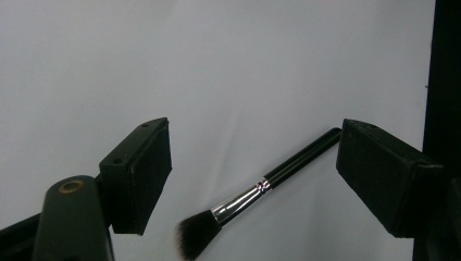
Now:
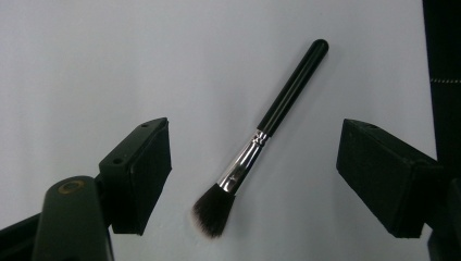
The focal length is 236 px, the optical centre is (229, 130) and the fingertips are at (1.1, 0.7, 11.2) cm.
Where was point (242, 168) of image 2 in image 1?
[238, 205]
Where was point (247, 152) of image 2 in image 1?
[247, 193]
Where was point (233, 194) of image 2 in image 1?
[220, 226]
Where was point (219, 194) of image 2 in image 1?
[208, 219]
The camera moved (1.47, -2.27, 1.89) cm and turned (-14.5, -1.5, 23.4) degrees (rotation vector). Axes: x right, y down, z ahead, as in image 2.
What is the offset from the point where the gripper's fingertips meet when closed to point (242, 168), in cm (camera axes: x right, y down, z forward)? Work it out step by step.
Same point in image 1: (238, 205)
Lens distortion: small
With the camera's turn undone = (238, 205) rotated by (14.5, 1.5, -23.4) degrees = (260, 134)
Disparity in y = 134 - 168 = -34 px
Pixels from centre = 134 - 130 = 4 px
Depth = (focal length * move down - pixels from centre * move ahead) / disparity = (236 * (-2.27) - 4 * 1.89) / (-34) = (-535.72 - 7.56) / (-34) = -543.28 / (-34) = 16.0 cm
Right of the camera = (x - centre x) * depth / focal length = (242 - 229) * 16.0 / 236 = 0.9 cm
Down from the camera = (y - centre y) * depth / focal length = (168 - 130) * 16.0 / 236 = 2.6 cm
From the fingertips = (right, down, depth) - fingertips = (0.9, 2.6, 16.0) - (1.1, 0.7, 11.2) = (-0.2, 1.9, 4.8) cm
Between the fingers? no
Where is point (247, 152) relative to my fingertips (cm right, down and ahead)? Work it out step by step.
Same point in image 1: (247, 193)
Lens distortion: small
With the camera's turn undone = (247, 193) rotated by (14.5, 1.5, -23.4) degrees = (264, 120)
Disparity in y = 120 - 152 = -32 px
Pixels from centre = 120 - 130 = -10 px
Depth = (focal length * move down - pixels from centre * move ahead) / disparity = (236 * (-2.27) - (-10) * 1.89) / (-32) = (-535.72 - (-18.9)) / (-32) = -516.82 / (-32) = 16.2 cm
Right of the camera = (x - centre x) * depth / focal length = (247 - 229) * 16.2 / 236 = 1.2 cm
Down from the camera = (y - centre y) * depth / focal length = (152 - 130) * 16.2 / 236 = 1.5 cm
From the fingertips = (right, down, depth) - fingertips = (1.2, 1.5, 16.2) - (1.1, 0.7, 11.2) = (0.1, 0.8, 5.0) cm
Between the fingers? no
